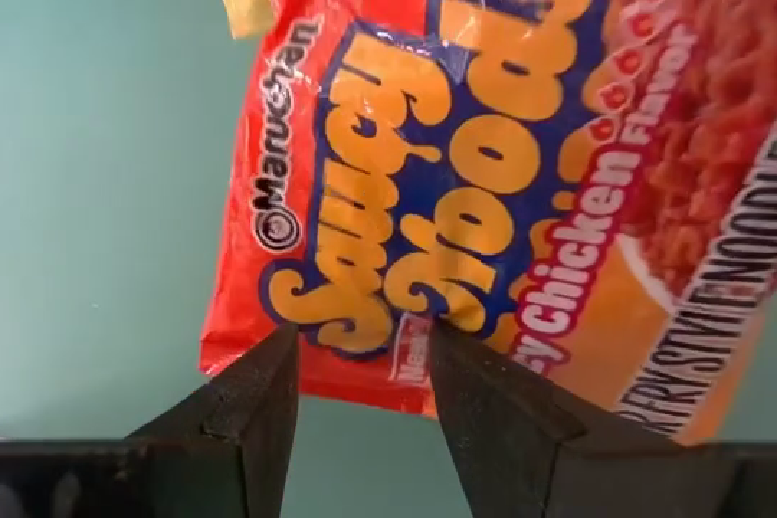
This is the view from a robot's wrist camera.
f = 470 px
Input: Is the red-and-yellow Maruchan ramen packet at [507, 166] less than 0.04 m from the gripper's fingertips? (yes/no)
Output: No
